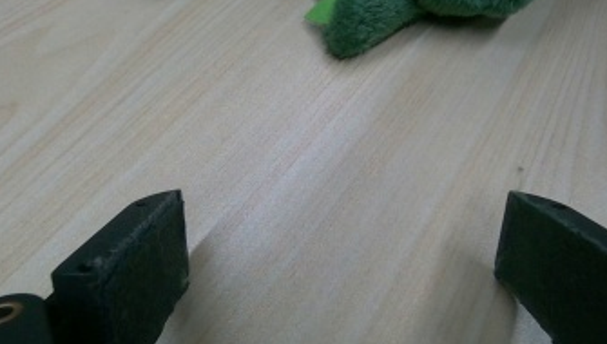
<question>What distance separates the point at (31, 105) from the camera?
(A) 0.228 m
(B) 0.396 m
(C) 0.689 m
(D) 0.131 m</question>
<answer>(D) 0.131 m</answer>
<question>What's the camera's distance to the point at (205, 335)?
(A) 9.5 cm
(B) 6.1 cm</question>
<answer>(A) 9.5 cm</answer>
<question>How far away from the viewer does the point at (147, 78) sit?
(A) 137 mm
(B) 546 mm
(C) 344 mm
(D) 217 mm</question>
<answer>(A) 137 mm</answer>
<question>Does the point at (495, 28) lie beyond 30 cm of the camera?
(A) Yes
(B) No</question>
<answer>(B) No</answer>
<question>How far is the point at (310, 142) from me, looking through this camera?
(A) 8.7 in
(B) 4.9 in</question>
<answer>(B) 4.9 in</answer>
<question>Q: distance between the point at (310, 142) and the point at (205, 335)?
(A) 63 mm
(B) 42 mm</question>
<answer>(A) 63 mm</answer>
